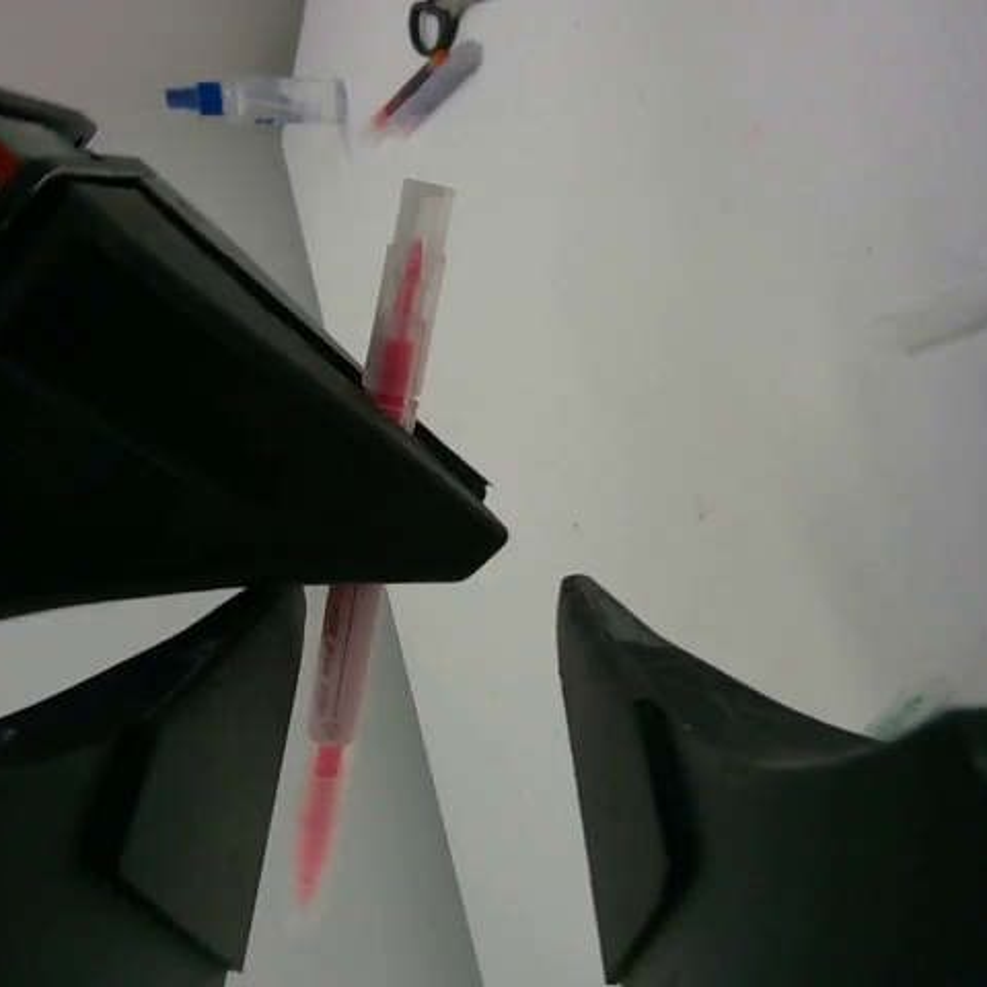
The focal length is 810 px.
### Suppose you drive the end effector forward by 0.015 meters. Would you still come up short of the red pen at (414,268)?
Yep

### Sideways, where's the red pen at (414,268) compared to the fingertips? Use m. Number only. Positive means right.
-0.001

